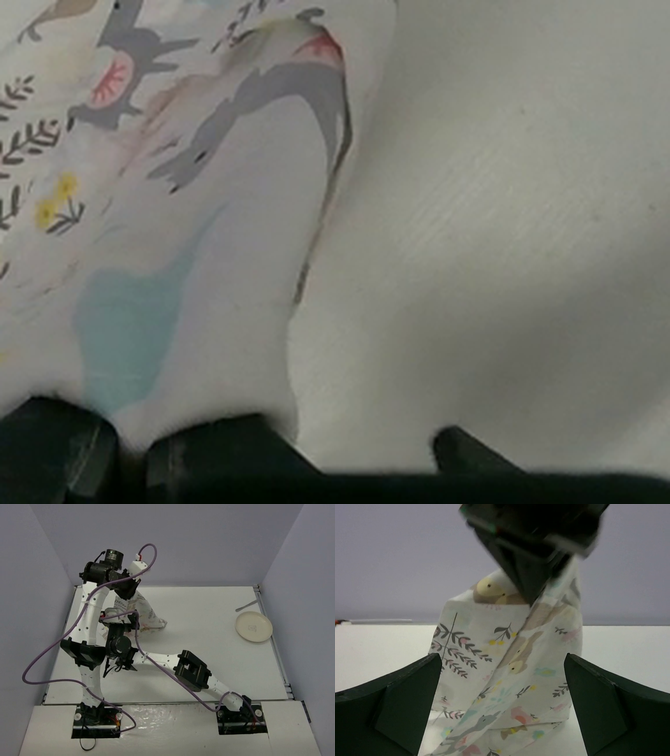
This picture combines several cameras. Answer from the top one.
How far are the surface at 548,180 and the surface at 478,152 from each other? (in meters) Answer: 0.035
What's the depth of the surface at 434,75 in this frame? (in meters) Answer: 0.422
Quick one: depth of the surface at 499,164? (in meters) Answer: 0.433
How far into the scene is the surface at 478,152, counting from the camera? (in meters) Answer: 0.431
Estimate the distance from the camera to the surface at 462,140. (in meters) Answer: 0.430
